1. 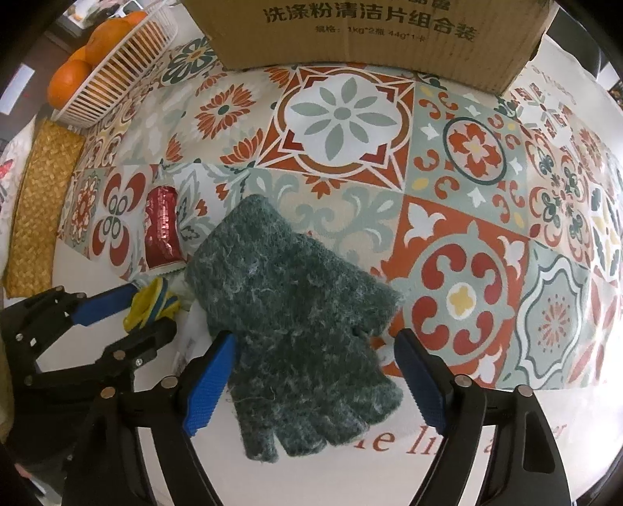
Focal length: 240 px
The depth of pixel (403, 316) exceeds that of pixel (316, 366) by 2.3 cm.
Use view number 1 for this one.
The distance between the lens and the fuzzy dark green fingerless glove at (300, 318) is 10.5 cm.
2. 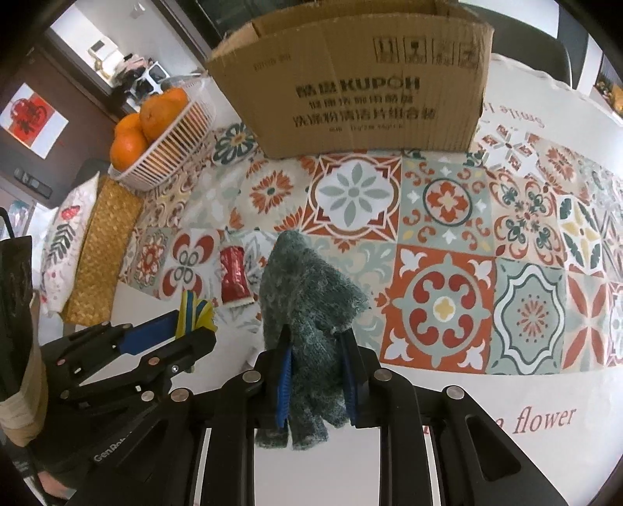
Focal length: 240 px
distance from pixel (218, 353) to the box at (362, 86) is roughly 27.8 cm
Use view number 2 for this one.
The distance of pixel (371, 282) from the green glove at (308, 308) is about 10.2 cm.
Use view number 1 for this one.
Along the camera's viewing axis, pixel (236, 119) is 14.3 cm out.
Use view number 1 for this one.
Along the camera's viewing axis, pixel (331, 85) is 13.4 cm out.
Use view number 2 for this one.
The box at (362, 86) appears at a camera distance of 15.2 cm.
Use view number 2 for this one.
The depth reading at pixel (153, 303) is 26.5 cm.
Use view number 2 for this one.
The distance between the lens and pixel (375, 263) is 19.9 cm.
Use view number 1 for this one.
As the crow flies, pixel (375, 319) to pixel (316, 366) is 3.3 cm.
